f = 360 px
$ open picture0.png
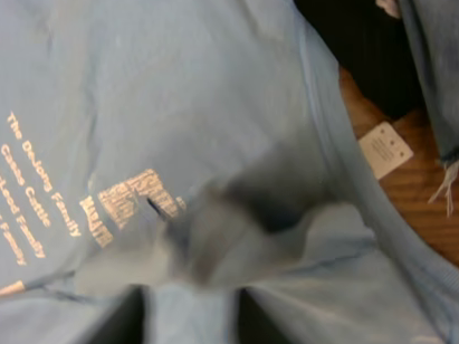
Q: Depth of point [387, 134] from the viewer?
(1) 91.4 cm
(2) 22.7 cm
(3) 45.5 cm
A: (2)
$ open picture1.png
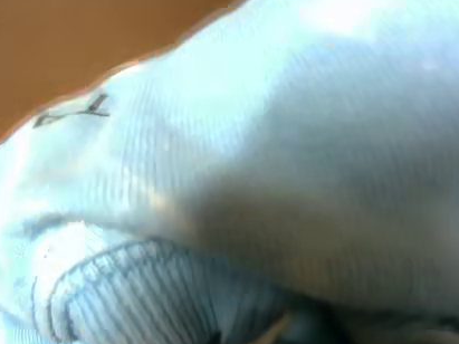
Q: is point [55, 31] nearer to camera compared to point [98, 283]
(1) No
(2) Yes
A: (1)
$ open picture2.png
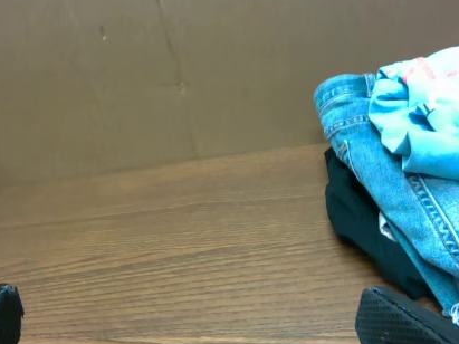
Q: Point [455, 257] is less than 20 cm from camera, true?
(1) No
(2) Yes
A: (1)
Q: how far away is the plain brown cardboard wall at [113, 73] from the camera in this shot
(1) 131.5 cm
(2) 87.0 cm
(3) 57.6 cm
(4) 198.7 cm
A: (3)
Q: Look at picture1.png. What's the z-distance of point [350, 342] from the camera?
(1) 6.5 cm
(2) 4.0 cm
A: (1)
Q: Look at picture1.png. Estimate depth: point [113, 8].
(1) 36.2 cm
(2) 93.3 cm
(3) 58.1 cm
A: (1)
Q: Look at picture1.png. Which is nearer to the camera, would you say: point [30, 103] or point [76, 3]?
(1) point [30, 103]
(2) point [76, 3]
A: (2)
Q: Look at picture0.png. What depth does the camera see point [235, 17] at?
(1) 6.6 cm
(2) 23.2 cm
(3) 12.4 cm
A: (2)
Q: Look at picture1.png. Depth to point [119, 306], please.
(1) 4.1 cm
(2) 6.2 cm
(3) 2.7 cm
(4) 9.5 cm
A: (2)
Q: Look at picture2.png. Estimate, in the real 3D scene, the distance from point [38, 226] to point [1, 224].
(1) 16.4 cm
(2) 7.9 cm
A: (2)
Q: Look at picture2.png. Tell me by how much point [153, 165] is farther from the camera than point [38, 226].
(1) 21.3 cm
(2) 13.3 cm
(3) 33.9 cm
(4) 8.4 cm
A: (2)
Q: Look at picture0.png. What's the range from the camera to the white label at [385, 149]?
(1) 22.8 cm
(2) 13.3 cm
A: (1)
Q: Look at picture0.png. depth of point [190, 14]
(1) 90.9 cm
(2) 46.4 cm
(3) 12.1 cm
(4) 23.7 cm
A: (4)
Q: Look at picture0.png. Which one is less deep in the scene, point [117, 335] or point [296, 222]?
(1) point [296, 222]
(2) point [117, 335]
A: (2)
